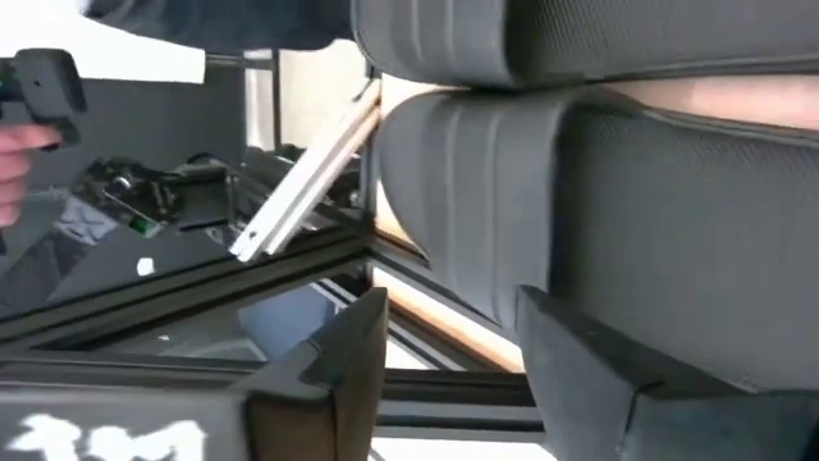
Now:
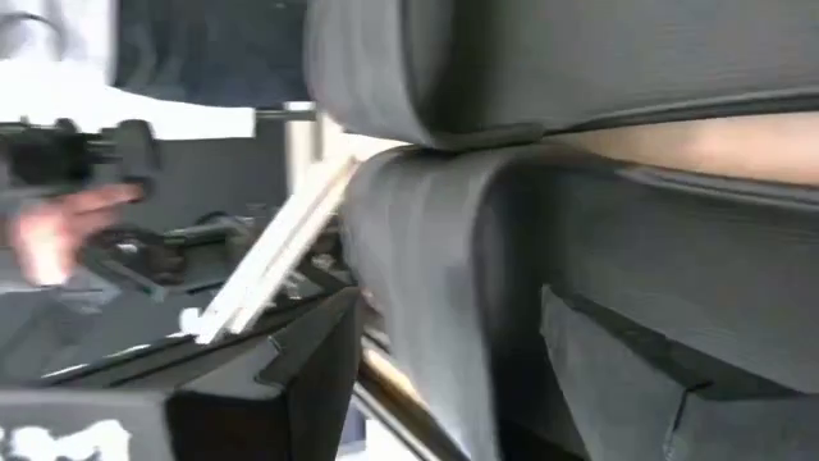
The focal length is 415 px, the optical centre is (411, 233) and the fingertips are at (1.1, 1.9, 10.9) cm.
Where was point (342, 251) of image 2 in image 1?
[353, 191]
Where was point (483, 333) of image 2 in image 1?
[550, 251]
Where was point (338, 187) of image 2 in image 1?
[362, 128]
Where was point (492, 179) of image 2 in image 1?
[564, 113]
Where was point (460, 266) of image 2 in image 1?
[539, 190]
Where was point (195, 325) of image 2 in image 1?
[234, 247]
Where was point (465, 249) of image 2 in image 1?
[545, 173]
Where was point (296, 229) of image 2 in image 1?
[325, 164]
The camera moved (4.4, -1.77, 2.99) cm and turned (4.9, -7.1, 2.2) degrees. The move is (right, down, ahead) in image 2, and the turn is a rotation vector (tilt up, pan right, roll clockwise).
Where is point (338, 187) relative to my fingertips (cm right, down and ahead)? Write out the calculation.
Same point in image 1: (362, 128)
Lens distortion: small
Without the rotation = (362, 128) rotated by (-4.9, 7.1, -2.2) degrees = (411, 167)
Parallax in x = 411 − 338 = 73 px
Pixels from centre = 411 − 411 = 0 px
Depth = (focal length × move right − pixels from centre × move ahead) / parallax = (415 × 4.4 − 0 × 2.99) / 73 = (1826 − 0) / 73 = 1826 / 73 = 25.0 cm
Right of the camera = (x − centre x) × depth / focal length = (338 − 411) × 25.0 / 415 = -4.4 cm
Down from the camera = (y − centre y) × depth / focal length = (187 − 233) × 25.0 / 415 = -2.8 cm
From the fingertips = (right, down, depth) − fingertips = (-4.4, -2.8, 25.0) − (1.1, 1.9, 10.9) = (-5.5, -4.7, 14.1) cm
Would the fingertips close on that exact spot? no
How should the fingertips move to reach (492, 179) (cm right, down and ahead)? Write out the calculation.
Same point in image 1: (564, 113)
Lens distortion: small
Without the rotation = (564, 113) rotated by (-4.9, 7.1, -2.2) degrees = (617, 138)
Parallax in x = 617 − 492 = 125 px
Pixels from centre = 617 − 411 = 206 px
Depth = (focal length × move right − pixels from centre × move ahead) / parallax = (415 × 4.4 − 206 × 2.99) / 125 = (1826 − 615.94) / 125 = 1210.06 / 125 = 9.7 cm
Right of the camera = (x − centre x) × depth / focal length = (492 − 411) × 9.7 / 415 = 1.9 cm
Down from the camera = (y − centre y) × depth / focal length = (179 − 233) × 9.7 / 415 = -1.3 cm
From the fingertips = (right, down, depth) − fingertips = (1.9, -1.3, 9.7) − (1.1, 1.9, 10.9) = (0.8, -3.2, -1.2) cm
Would the fingertips close on that exact spot? no
